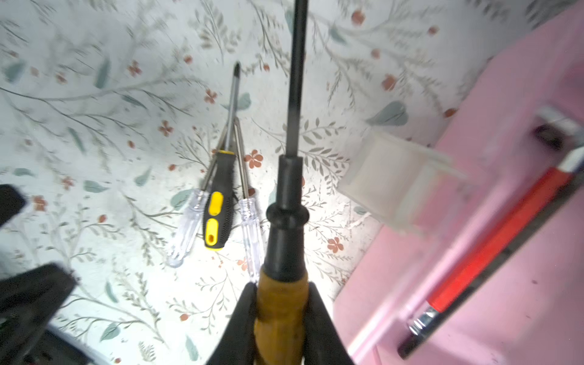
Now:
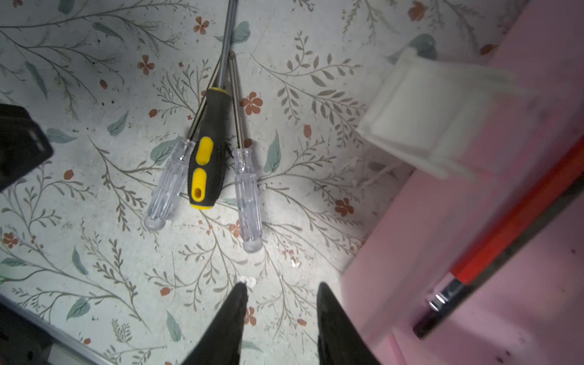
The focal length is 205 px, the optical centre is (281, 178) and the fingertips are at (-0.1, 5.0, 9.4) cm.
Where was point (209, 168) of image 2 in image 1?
[220, 217]
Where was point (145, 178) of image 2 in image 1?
[166, 221]
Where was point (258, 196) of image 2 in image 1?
[261, 236]
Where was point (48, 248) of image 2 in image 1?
[85, 280]
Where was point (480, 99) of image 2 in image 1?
[428, 174]
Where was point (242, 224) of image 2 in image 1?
[248, 260]
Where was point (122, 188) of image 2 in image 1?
[146, 229]
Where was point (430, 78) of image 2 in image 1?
[390, 153]
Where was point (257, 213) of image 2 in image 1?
[260, 251]
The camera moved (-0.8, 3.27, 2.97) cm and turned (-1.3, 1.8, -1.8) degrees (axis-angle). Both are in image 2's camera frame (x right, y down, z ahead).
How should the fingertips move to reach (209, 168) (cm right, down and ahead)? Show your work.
In image 1: (220, 217)
Lens distortion: small, but non-square pixels can throw off triangulation
Depth: about 14.6 cm
Right of the camera = (x - centre x) * depth / focal length = (209 - 281) * 14.6 / 205 = -5.1 cm
Down from the camera = (y - centre y) * depth / focal length = (168 - 178) * 14.6 / 205 = -0.7 cm
Offset = (right, down, depth) - fingertips = (-5.1, -0.7, 14.6) - (-0.1, 5.0, 9.4) = (-5.0, -5.7, 5.2) cm
Would closing now pinch that exact spot? no
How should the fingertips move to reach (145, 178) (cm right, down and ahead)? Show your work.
In image 1: (166, 221)
Lens distortion: small, but non-square pixels can throw off triangulation
Depth: about 17.8 cm
Right of the camera = (x - centre x) * depth / focal length = (145 - 281) * 17.8 / 205 = -11.8 cm
Down from the camera = (y - centre y) * depth / focal length = (178 - 178) * 17.8 / 205 = 0.0 cm
Offset = (right, down, depth) - fingertips = (-11.8, 0.0, 17.8) - (-0.1, 5.0, 9.4) = (-11.7, -5.0, 8.4) cm
Would closing now pinch that exact spot? no
